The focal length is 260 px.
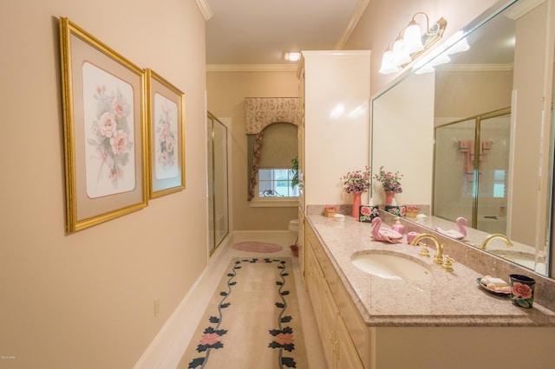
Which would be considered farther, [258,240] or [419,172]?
[258,240]

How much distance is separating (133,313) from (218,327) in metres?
0.87

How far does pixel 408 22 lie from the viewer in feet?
6.07

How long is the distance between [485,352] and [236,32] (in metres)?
3.72

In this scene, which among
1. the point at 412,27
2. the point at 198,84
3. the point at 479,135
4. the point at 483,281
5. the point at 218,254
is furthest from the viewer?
the point at 218,254

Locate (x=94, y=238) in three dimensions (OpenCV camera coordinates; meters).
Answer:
(-0.81, 0.24, 1.16)

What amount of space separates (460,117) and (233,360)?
6.68ft

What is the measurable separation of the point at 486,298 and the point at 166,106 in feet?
6.81

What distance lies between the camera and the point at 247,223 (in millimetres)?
4715

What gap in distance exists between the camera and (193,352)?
1857 mm

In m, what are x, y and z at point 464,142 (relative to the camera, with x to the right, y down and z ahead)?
(0.96, -0.22, 1.36)

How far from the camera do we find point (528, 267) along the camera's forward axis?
973mm

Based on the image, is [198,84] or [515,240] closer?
[515,240]

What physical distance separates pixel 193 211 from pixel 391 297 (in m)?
2.04

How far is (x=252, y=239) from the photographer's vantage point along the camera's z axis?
470 cm

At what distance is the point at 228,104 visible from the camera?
4539mm

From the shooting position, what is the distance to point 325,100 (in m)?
2.58

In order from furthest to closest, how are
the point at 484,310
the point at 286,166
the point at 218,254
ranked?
the point at 286,166
the point at 218,254
the point at 484,310

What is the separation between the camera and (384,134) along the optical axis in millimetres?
2359

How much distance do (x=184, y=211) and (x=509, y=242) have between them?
2.15 metres

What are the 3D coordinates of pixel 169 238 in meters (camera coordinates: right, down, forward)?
(-0.81, 0.41, 1.99)

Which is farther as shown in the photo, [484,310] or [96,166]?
[96,166]

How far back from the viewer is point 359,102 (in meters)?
2.59
